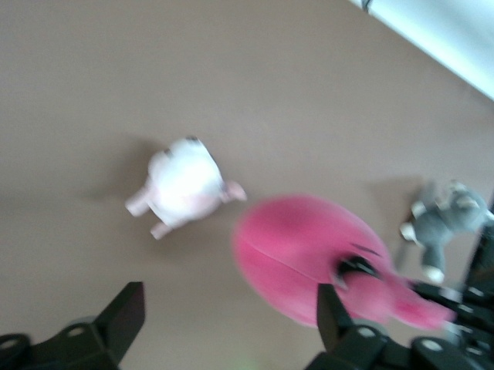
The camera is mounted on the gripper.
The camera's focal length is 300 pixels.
Hand cam up/down from the gripper axis for the pale puppy plush near column 182, row 186:
Up.
the toy near column 308, row 259 left-right offset from the gripper axis:
Right: 74 mm.
the pale puppy plush near column 182, row 186 L/R of the jaws:
Left.
the toy near column 308, row 259 forward separation from the fingertips along the gripper's pointing direction:
160 mm.
the pale puppy plush near column 182, row 186 forward offset from the fingertips along the gripper's pointing direction:
227 mm.
